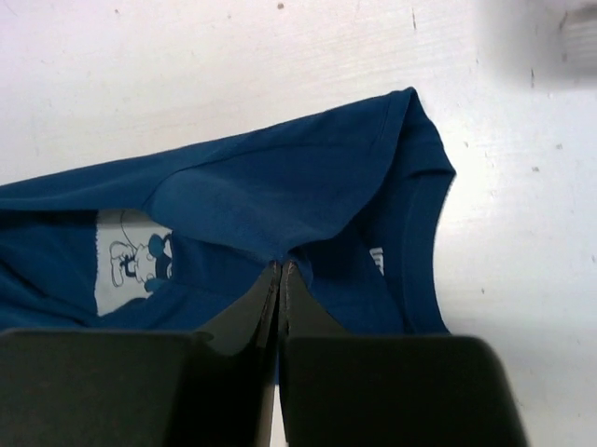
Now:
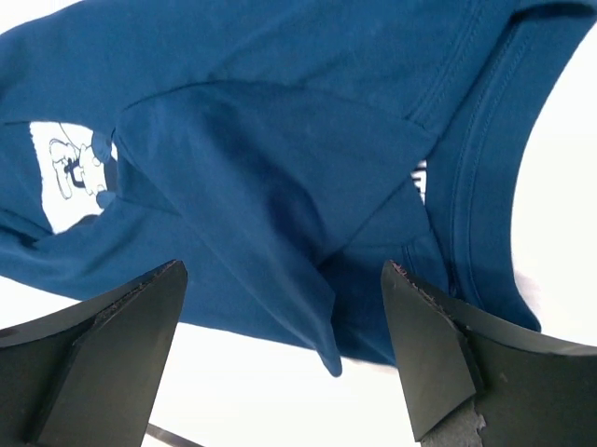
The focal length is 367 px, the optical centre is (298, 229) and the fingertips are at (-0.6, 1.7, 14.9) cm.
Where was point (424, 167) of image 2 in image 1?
[381, 252]
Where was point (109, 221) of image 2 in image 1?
[159, 298]
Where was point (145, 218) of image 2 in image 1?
[189, 295]
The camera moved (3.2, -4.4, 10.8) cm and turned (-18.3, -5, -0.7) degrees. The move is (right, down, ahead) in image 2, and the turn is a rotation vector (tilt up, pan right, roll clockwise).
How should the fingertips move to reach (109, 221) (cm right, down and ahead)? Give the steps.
Same point in image 1: (159, 298)
Lens distortion: small
Without the rotation = (159, 298) rotated by (18.3, 5, 0.7) degrees = (196, 178)
Parallax in x = 196 - 109 = 87 px
Pixels from centre = 196 - 298 = -102 px
Depth = (focal length · move right - pixels from centre · move ahead) / parallax = (367 · 3.2 - (-102) · 10.8) / 87 = (1174.4 - (-1101.6)) / 87 = 2276 / 87 = 26.2 cm
Right of the camera ≈ -13.7 cm
Down from the camera ≈ -0.6 cm
From the fingertips = (right, down, depth) - fingertips = (-13.7, -0.6, 26.2) - (-0.6, 1.7, 14.9) = (-13.1, -2.3, 11.3) cm
Would the fingertips close on that exact spot? no
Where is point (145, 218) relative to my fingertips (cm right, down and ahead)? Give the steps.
Same point in image 1: (189, 295)
Lens distortion: small
Without the rotation = (189, 295) rotated by (18.3, 5, 0.7) degrees = (224, 175)
Parallax in x = 224 - 145 = 79 px
Pixels from centre = 224 - 298 = -74 px
Depth = (focal length · move right - pixels from centre · move ahead) / parallax = (367 · 3.2 - (-74) · 10.8) / 79 = (1174.4 - (-799.2)) / 79 = 1973.6 / 79 = 25.0 cm
Right of the camera = (x - centre x) · depth / focal length = (145 - 298) · 25.0 / 367 = -10.4 cm
Down from the camera = (y - centre y) · depth / focal length = (218 - 229) · 25.0 / 367 = -0.7 cm
From the fingertips = (right, down, depth) - fingertips = (-10.4, -0.7, 25.0) - (-0.6, 1.7, 14.9) = (-9.8, -2.4, 10.1) cm
Would the fingertips close on that exact spot? no
